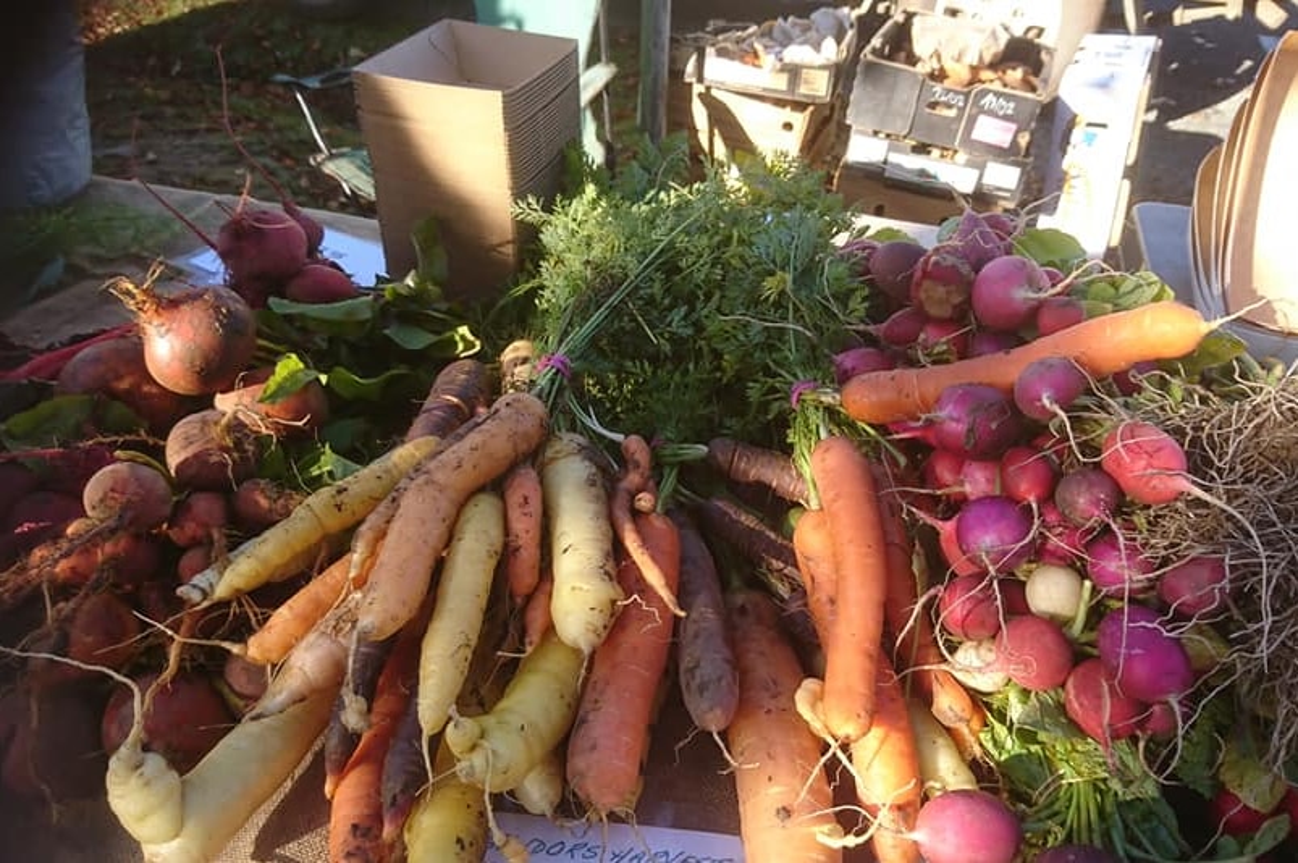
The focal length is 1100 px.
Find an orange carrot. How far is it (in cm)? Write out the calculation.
Location: (1006, 366)
Edges: (844, 404), (1213, 324)
Apparent span = √((1213 − 844)² + (404 − 324)²) = 378 px
Real span ≈ 18.3 cm
Depth = focal length × real span / apparent span = 1100 × 18.3 / 378 = 53.3 cm
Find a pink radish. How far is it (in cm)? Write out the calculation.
Location: (1145, 463)
Edges: (1109, 432), (1184, 493)
Apparent span = √((1184 − 1109)² + (493 − 432)²) = 97 px
Real span ≈ 4.2 cm
Depth = focal length × real span / apparent span = 1100 × 4.2 / 97 = 47.6 cm
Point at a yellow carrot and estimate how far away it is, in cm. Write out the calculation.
Location: (306, 529)
Edges: (189, 603), (438, 442)
Apparent span = √((438 − 189)² + (603 − 442)²) = 297 px
Real span ≈ 14.8 cm
Depth = focal length × real span / apparent span = 1100 × 14.8 / 297 = 54.8 cm
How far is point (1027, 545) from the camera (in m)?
0.496
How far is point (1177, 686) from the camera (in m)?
0.456
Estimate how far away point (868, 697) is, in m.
0.495
